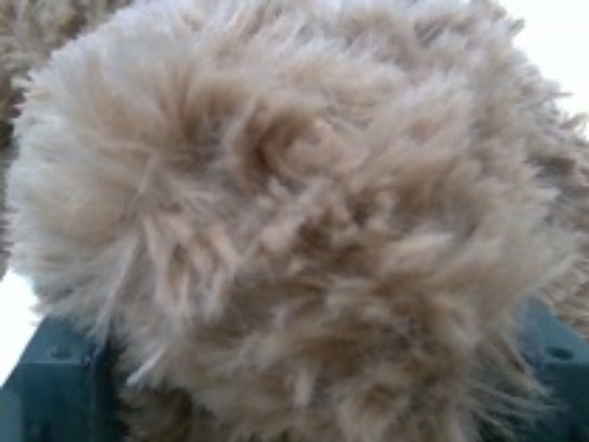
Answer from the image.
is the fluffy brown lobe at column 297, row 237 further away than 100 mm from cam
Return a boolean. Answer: false
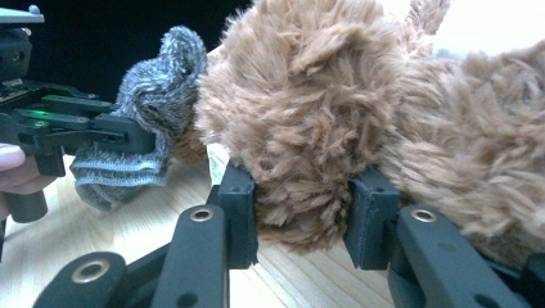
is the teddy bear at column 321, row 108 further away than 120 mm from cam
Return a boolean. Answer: false
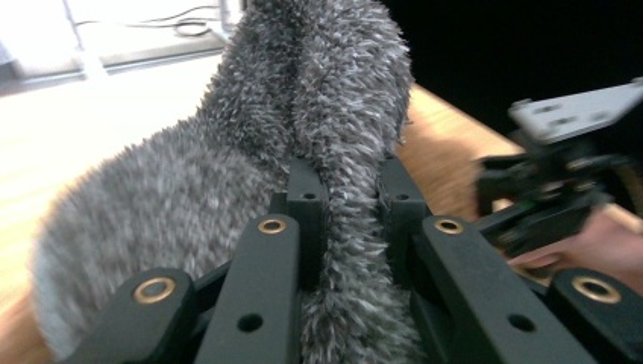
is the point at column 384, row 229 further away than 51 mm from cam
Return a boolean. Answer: true
